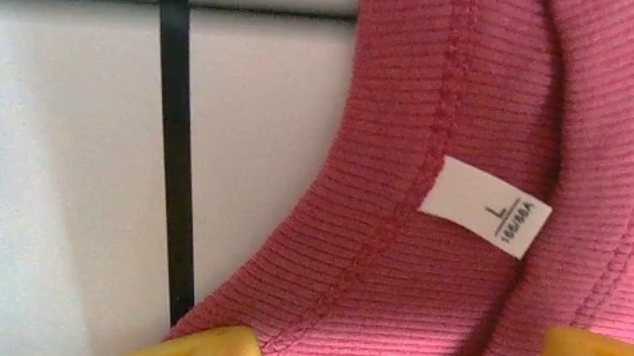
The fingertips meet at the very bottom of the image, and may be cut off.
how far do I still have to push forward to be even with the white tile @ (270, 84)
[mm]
6 mm
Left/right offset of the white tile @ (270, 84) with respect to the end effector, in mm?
18 mm left
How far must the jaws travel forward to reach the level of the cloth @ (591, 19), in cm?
1.1 cm
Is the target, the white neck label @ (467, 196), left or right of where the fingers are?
Right
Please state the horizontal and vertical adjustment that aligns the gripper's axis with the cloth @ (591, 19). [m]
0.029 m right, 0.056 m up
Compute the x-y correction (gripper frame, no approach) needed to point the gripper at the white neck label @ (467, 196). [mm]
12 mm right, 29 mm up
